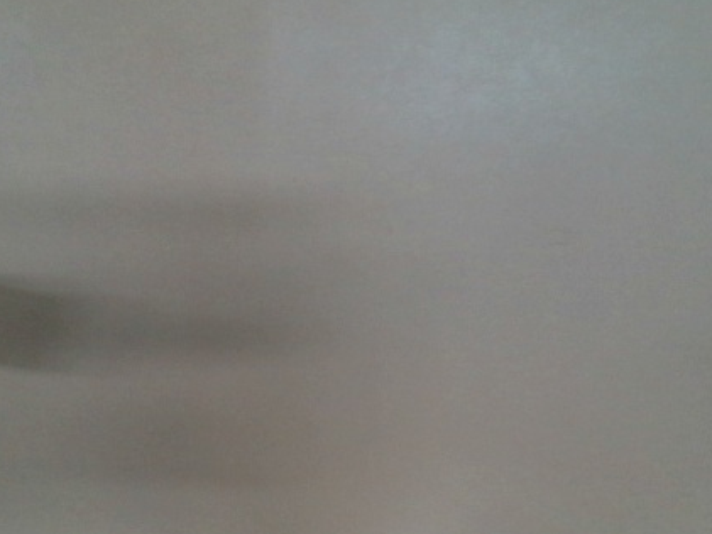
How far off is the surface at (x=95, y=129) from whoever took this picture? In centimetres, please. 52.2
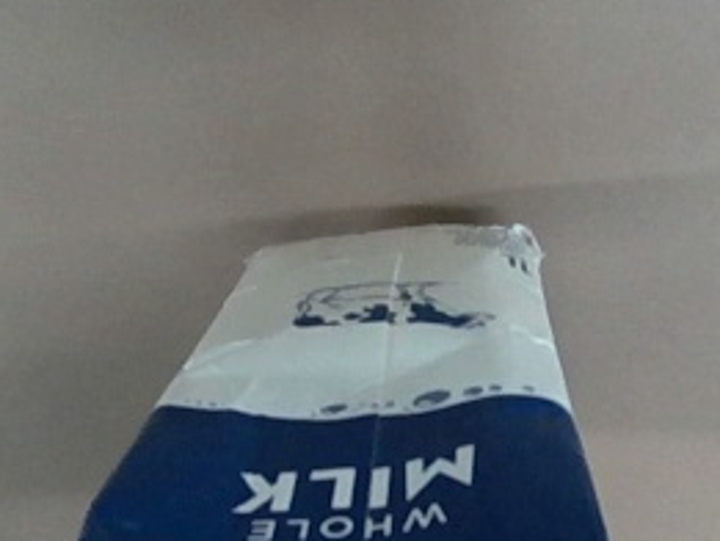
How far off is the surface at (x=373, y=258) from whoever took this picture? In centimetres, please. 26.8
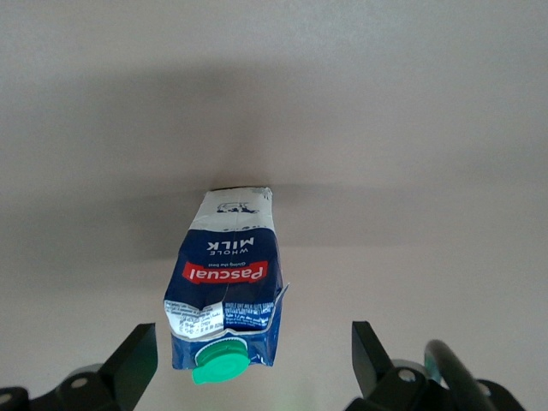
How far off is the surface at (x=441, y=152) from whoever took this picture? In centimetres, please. 36.0
